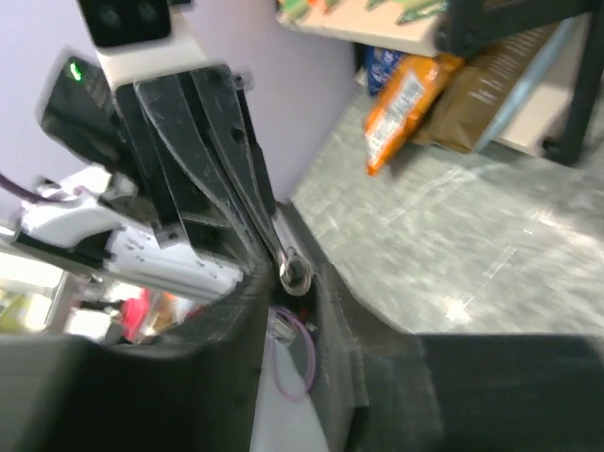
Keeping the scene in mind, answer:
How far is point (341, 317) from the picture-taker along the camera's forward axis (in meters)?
0.09

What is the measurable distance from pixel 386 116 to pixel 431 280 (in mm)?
276

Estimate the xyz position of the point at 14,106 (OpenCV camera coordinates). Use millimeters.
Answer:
(-478, -200, 619)

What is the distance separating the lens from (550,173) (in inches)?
16.19

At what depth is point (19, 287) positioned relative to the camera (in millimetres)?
2771

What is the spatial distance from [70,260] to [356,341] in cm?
52.7

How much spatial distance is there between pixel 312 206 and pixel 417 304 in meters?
0.36

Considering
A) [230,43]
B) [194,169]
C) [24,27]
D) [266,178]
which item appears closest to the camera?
[194,169]

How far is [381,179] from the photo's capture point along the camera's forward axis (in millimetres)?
642

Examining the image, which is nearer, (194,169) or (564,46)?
(194,169)

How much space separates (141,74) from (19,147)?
2.023 ft

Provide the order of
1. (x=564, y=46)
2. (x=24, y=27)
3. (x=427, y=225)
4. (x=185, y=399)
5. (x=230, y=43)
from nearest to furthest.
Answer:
(x=185, y=399) < (x=564, y=46) < (x=427, y=225) < (x=24, y=27) < (x=230, y=43)

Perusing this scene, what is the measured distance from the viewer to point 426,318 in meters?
0.48

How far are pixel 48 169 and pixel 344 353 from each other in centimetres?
79.3

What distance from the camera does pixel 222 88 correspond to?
199 millimetres

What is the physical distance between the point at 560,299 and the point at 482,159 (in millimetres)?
208

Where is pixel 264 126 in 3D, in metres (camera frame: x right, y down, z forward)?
(-0.082, -0.216, 0.808)

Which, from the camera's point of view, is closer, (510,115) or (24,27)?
(510,115)

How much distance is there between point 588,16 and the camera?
1.047 ft

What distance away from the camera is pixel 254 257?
170 mm

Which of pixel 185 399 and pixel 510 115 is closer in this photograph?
pixel 185 399

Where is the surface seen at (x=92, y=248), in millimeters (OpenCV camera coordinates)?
(-288, 31, 512)

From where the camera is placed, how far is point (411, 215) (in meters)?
0.56
